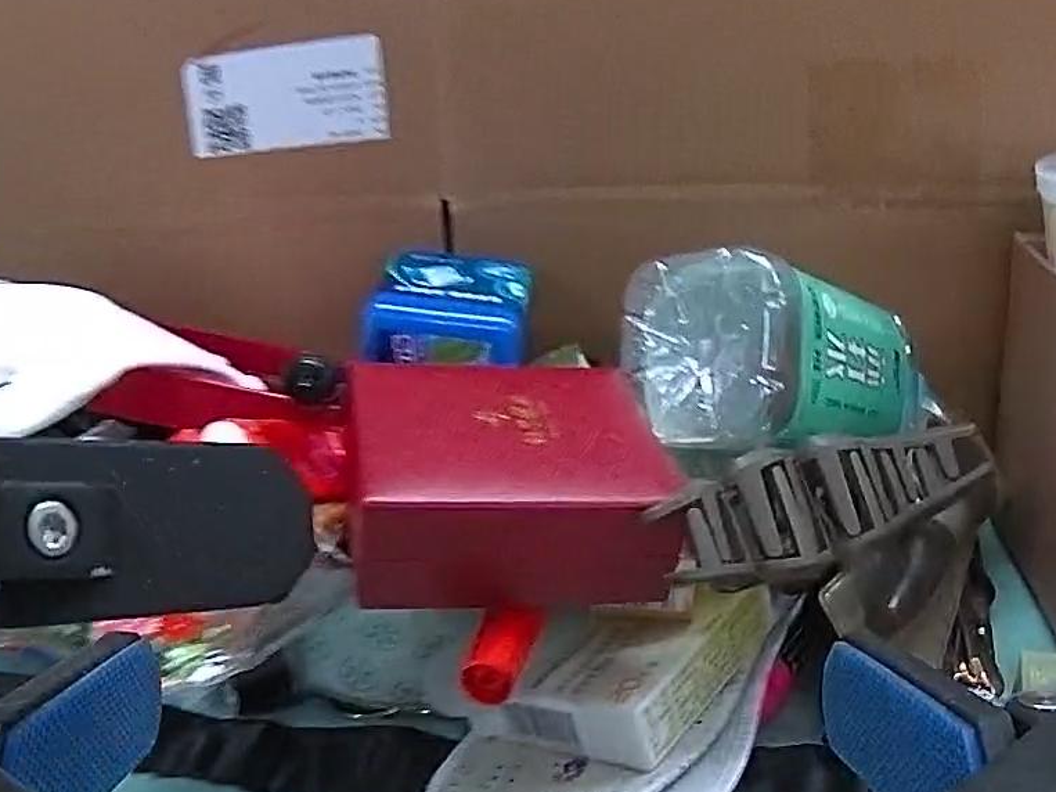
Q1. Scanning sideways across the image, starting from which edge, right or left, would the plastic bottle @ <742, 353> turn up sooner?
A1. Right.

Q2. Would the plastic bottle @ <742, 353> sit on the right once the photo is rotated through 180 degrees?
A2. No.

